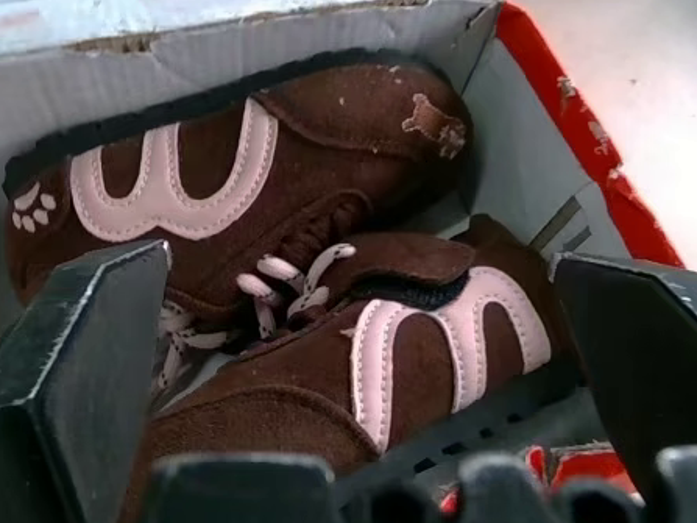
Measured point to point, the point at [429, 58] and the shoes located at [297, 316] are 10.0 centimeters apart.
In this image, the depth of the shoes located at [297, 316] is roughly 18.4 centimeters.
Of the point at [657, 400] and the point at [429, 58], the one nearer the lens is the point at [657, 400].
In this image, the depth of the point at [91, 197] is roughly 17.0 centimeters.
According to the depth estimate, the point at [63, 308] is 6.8 centimeters from the camera.
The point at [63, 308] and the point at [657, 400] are 7.1 centimeters apart.
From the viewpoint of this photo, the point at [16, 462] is 5.8 centimeters away.
